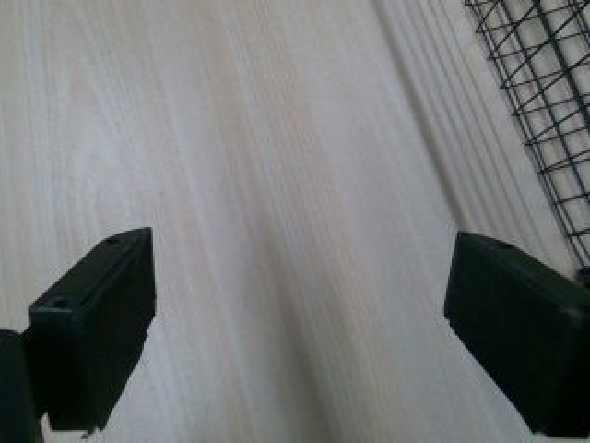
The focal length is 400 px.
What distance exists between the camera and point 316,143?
0.169 metres

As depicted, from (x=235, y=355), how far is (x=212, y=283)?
0.029 m

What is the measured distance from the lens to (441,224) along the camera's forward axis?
0.164 m

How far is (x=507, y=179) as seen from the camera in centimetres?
16.8

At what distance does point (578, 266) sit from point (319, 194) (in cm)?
10.3

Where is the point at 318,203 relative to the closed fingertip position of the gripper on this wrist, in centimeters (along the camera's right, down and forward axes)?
(1.0, -1.4, 5.2)

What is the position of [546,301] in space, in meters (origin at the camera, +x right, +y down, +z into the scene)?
(0.042, 0.013, 0.071)

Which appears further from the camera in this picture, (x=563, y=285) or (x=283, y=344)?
(x=283, y=344)

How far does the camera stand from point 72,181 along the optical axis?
0.163 meters

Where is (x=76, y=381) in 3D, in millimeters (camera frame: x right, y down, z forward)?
(-36, 26, 63)

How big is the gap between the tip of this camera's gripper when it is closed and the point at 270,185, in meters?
0.057

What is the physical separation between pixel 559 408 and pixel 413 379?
0.288 ft

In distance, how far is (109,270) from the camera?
0.236 feet

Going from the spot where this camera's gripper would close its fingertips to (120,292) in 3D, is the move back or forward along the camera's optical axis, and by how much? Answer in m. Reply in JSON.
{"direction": "back", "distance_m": 0.040}

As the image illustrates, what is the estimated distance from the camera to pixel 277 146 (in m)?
0.168

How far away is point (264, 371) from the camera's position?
0.500 feet

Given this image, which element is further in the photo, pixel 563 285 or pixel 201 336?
pixel 201 336

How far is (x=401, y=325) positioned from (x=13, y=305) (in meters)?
0.155

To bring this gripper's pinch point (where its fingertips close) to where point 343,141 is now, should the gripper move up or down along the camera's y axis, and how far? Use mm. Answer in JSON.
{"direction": "up", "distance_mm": 40}

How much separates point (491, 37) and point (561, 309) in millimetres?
151

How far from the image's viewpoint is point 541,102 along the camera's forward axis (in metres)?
0.174

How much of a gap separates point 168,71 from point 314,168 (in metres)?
0.078

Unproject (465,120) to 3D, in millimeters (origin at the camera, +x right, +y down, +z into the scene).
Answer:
(70, -42, 172)

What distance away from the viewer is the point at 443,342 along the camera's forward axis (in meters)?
0.157
